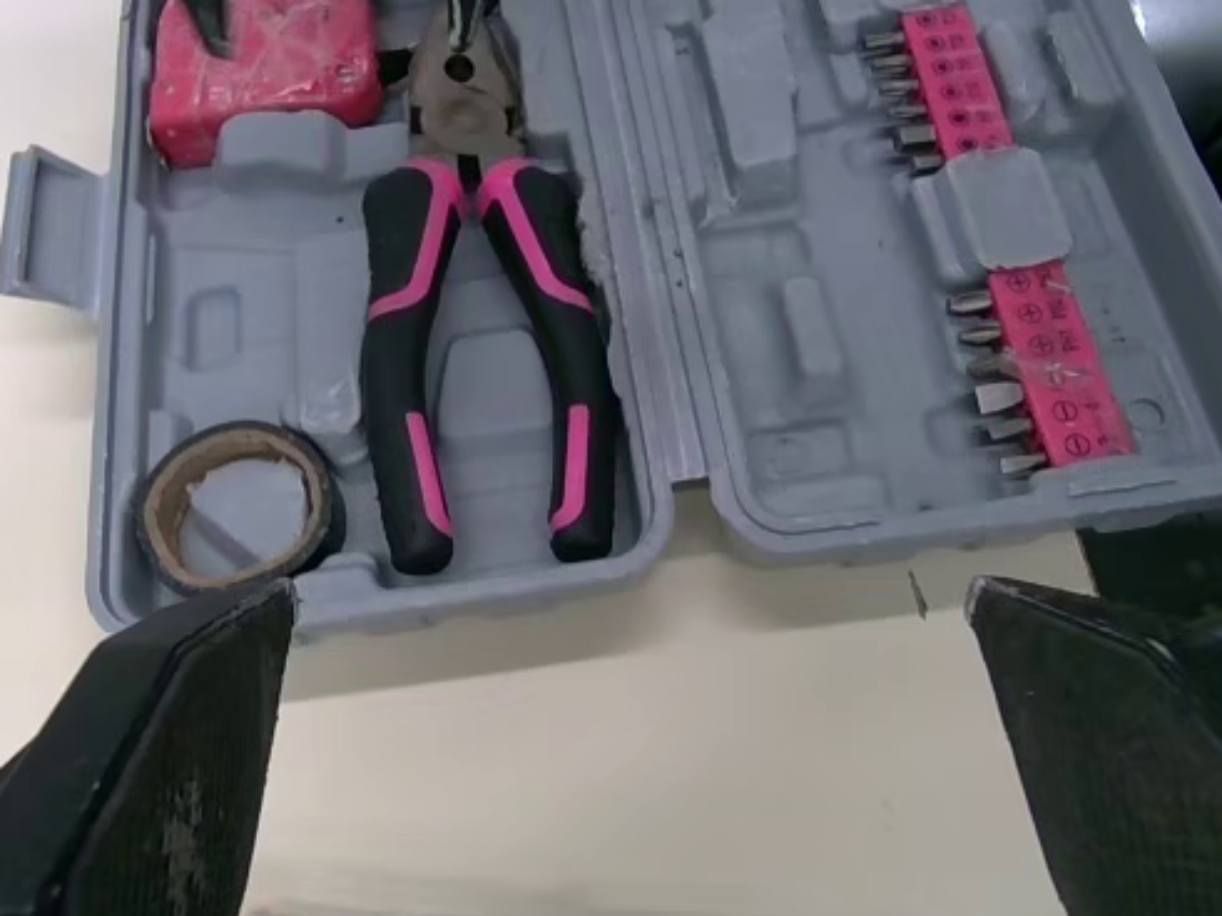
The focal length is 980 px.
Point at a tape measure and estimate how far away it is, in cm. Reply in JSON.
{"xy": [262, 41], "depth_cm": 25.0}
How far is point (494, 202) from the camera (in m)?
0.23
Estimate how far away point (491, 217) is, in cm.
23.0
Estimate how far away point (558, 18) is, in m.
0.25
